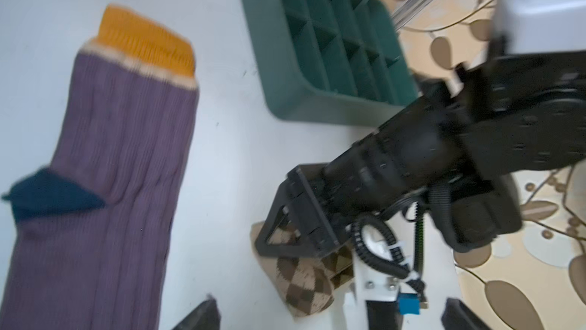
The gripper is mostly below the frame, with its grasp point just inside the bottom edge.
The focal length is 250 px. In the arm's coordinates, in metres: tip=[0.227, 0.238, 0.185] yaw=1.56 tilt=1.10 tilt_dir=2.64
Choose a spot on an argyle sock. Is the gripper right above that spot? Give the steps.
Argyle sock: pixel (307, 287)
Spot straight below the gripper: (183, 307)
Gap right in the picture ≈ 0.108 m
Gap up in the picture ≈ 0.015 m
Picture right, in the arm's axes = (cos(yaw), sin(yaw)) = (cos(1.56), sin(1.56)) = (0.011, 1.000)
Picture up, in the arm's axes = (-sin(yaw), cos(yaw)) = (-1.000, 0.011)
Move = gap right * picture right + gap up * picture up = 0.108 * (0.011, 1.000) + 0.015 * (-1.000, 0.011) = (-0.014, 0.108) m
Target = tip + move = (0.227, 0.238) + (-0.014, 0.108) = (0.213, 0.346) m
Length of the move = sqrt((-0.014)^2 + 0.108^2) = 0.109 m
Lined up (within 0.02 m)? 0.109 >= 0.02, so no
